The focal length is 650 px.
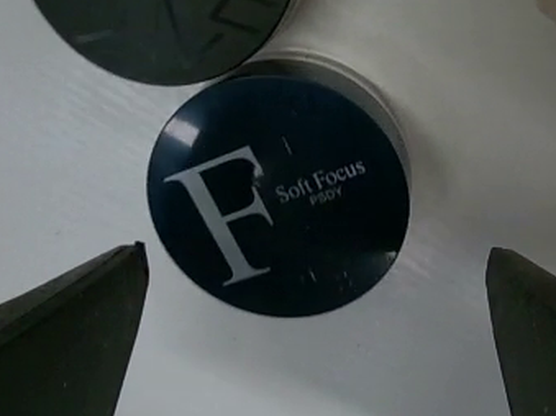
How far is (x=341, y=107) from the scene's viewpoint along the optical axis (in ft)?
0.452

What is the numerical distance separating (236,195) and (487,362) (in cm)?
9.6

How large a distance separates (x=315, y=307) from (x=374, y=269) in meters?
0.018

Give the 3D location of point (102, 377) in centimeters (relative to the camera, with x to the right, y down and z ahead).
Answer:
(-3.4, 3.3, 13.1)

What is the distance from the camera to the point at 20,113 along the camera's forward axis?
0.184m

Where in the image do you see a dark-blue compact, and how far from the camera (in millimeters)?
(281, 192), 147 millimeters

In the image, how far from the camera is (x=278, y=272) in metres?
0.156

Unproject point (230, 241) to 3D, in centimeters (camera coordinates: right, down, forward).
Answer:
(-1.1, 0.8, 15.4)

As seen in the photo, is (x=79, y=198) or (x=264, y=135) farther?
(x=79, y=198)

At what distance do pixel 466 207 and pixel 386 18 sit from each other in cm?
5.5

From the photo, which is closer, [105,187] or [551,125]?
[551,125]

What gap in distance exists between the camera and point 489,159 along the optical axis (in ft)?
0.536

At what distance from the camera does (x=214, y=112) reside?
143mm

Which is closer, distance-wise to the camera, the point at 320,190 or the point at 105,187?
the point at 320,190

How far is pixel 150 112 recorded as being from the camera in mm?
176

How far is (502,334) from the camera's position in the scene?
0.134 metres

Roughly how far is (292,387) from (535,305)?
0.112 meters

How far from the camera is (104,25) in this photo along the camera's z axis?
0.459ft
